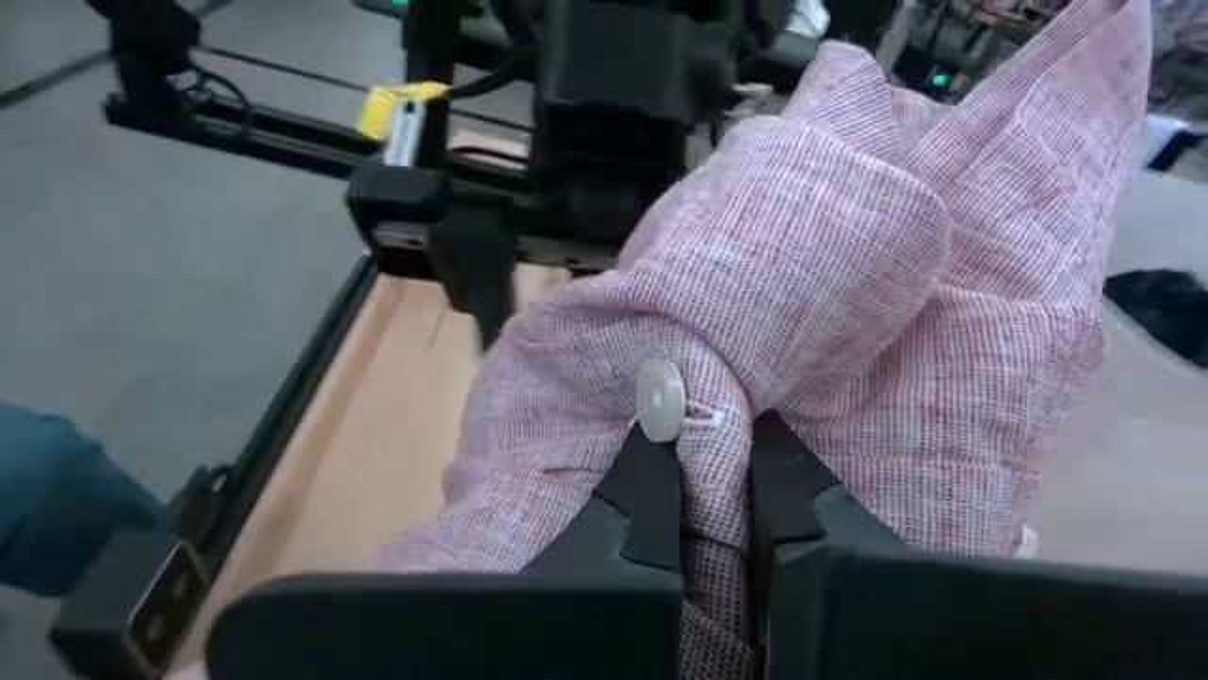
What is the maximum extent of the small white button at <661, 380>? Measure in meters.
0.012 m
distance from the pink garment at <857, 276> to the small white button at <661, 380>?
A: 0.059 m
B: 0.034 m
B: 0.034 m
